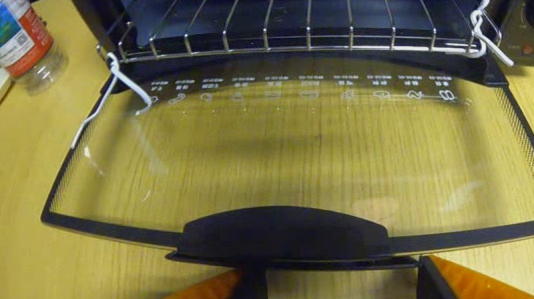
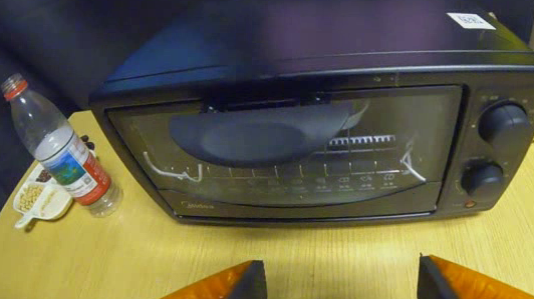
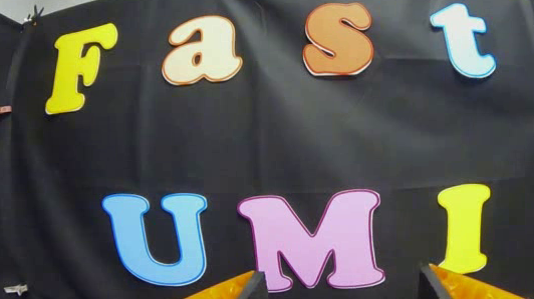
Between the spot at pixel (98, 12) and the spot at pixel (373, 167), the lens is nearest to the spot at pixel (373, 167).
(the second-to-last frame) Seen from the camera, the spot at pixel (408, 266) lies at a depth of 0.24 m.
